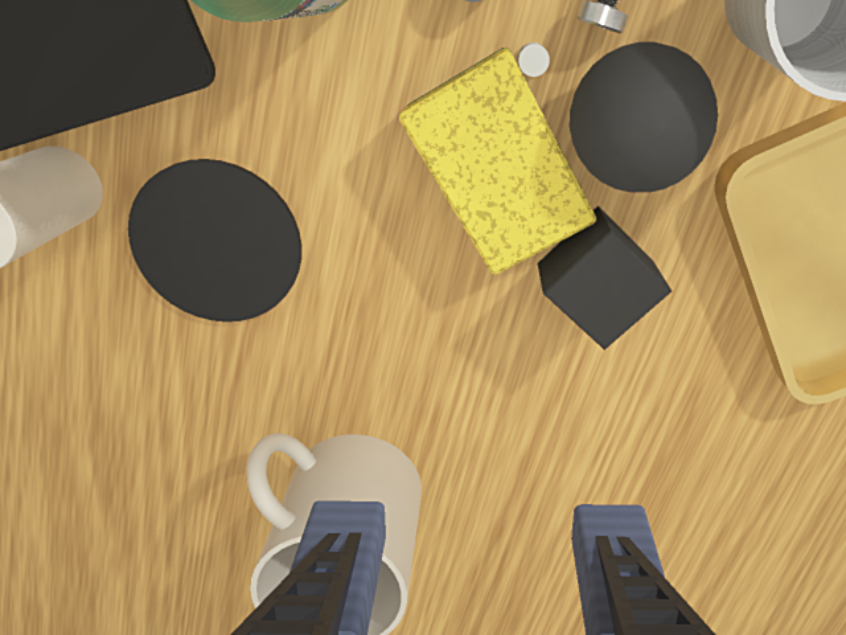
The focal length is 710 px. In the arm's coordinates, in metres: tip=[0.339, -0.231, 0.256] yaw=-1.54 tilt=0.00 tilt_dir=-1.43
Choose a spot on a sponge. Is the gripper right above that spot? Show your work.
Sponge: at (497, 162)
Going straight down, the gripper lands at: (485, 164)
Error right in the image ~ 0.006 m
Error up in the image ~ 0.002 m
Image right, in the arm's axes = (cos(yaw), sin(yaw)) = (cos(-1.54), sin(-1.54)) = (0.031, -1.000)
Image up, in the arm's axes = (-sin(yaw), cos(yaw)) = (1.000, 0.031)
Move = error right * image right + error up * image up = 0.006 * (0.031, -1.000) + 0.002 * (1.000, 0.031) = (0.002, -0.006) m
Target = tip + move = (0.339, -0.231) + (0.002, -0.006) = (0.341, -0.237) m
Length of the move = sqrt(0.002**2 + (-0.006)**2) = 0.006 m
Lined up (within 0.02 m)? 0.006 < 0.02, so yes
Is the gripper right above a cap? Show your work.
Cap: at (533, 58)
Going straight down, the gripper lands at: (485, 164)
Error right in the image ~ 0.022 m
Error up in the image ~ 0.046 m
Image right, in the arm's axes = (cos(yaw), sin(yaw)) = (cos(-1.54), sin(-1.54)) = (0.031, -1.000)
Image up, in the arm's axes = (-sin(yaw), cos(yaw)) = (1.000, 0.031)
Move = error right * image right + error up * image up = 0.022 * (0.031, -1.000) + 0.046 * (1.000, 0.031) = (0.047, -0.021) m
Target = tip + move = (0.339, -0.231) + (0.047, -0.021) = (0.386, -0.252) m
Length of the move = sqrt(0.047**2 + (-0.021)**2) = 0.051 m
Lined up (within 0.02 m)? 0.051 >= 0.02, so no
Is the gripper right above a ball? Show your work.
Ball: at (643, 117)
Going straight down, the gripper lands at: (485, 164)
Error right in the image ~ 0.066 m
Error up in the image ~ 0.029 m
Image right, in the arm's axes = (cos(yaw), sin(yaw)) = (cos(-1.54), sin(-1.54)) = (0.031, -1.000)
Image up, in the arm's axes = (-sin(yaw), cos(yaw)) = (1.000, 0.031)
Move = error right * image right + error up * image up = 0.066 * (0.031, -1.000) + 0.029 * (1.000, 0.031) = (0.031, -0.065) m
Target = tip + move = (0.339, -0.231) + (0.031, -0.065) = (0.370, -0.296) m
Length of the move = sqrt(0.031**2 + (-0.065)**2) = 0.072 m
Lined up (within 0.02 m)? 0.072 >= 0.02, so no
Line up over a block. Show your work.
Block: at (602, 279)
Going straight down, the gripper lands at: (485, 164)
Error right in the image ~ 0.058 m
Error up in the image ~ -0.052 m
Image right, in the arm's axes = (cos(yaw), sin(yaw)) = (cos(-1.54), sin(-1.54)) = (0.031, -1.000)
Image up, in the arm's axes = (-sin(yaw), cos(yaw)) = (1.000, 0.031)
Move = error right * image right + error up * image up = 0.058 * (0.031, -1.000) + (-0.052) * (1.000, 0.031) = (-0.050, -0.060) m
Target = tip + move = (0.339, -0.231) + (-0.050, -0.060) = (0.289, -0.291) m
Length of the move = sqrt((-0.050)**2 + (-0.060)**2) = 0.078 m
Lined up already (within 0.02 m)? 0.078 >= 0.02, so no
